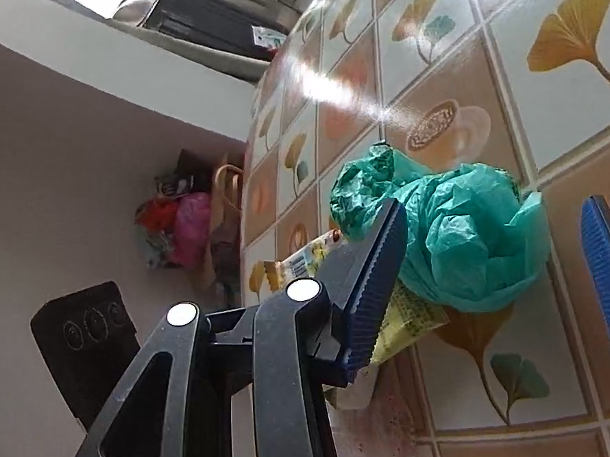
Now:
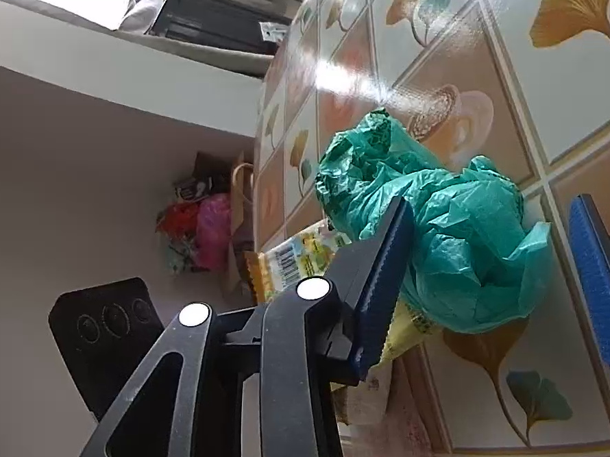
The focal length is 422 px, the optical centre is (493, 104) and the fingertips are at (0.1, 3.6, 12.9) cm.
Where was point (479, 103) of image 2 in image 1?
[478, 117]
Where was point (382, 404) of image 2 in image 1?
[368, 390]
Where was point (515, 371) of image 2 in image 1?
[499, 354]
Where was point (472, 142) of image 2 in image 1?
[470, 151]
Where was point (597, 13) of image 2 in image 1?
[587, 45]
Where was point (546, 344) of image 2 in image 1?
[528, 327]
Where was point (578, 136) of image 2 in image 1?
[564, 148]
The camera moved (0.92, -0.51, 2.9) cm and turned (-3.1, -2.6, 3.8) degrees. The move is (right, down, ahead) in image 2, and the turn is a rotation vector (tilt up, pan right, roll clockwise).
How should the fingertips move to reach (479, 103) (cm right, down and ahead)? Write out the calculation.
In image 1: (478, 117)
Lens distortion: small
With the camera's turn undone = (478, 117) rotated by (3.1, 2.6, -3.8) degrees = (497, 95)
Parallax in x = 497 - 479 = 18 px
Pixels from centre = 497 - 493 = 4 px
Depth = (focal length * move right - pixels from centre * move ahead) / parallax = (422 * 0.92 - 4 * 2.9) / 18 = (388.24 - 11.6) / 18 = 376.64 / 18 = 20.9 cm
Right of the camera = (x - centre x) * depth / focal length = (479 - 493) * 20.9 / 422 = -0.7 cm
Down from the camera = (y - centre y) * depth / focal length = (103 - 104) * 20.9 / 422 = 0.0 cm
Offset = (right, down, depth) - fingertips = (-0.7, 0.0, 20.9) - (0.1, 3.6, 12.9) = (-0.8, -3.6, 8.0) cm
Between the fingers? no
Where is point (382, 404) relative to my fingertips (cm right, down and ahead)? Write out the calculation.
In image 1: (368, 390)
Lens distortion: too large to triangulate
Estimated depth ≈ 20.7 cm
Right of the camera ≈ -6.9 cm
Down from the camera ≈ 18.8 cm
Offset = (right, down, depth) - fingertips = (-6.9, 18.8, 20.7) - (0.1, 3.6, 12.9) = (-7.0, 15.2, 7.8) cm
Between the fingers? no
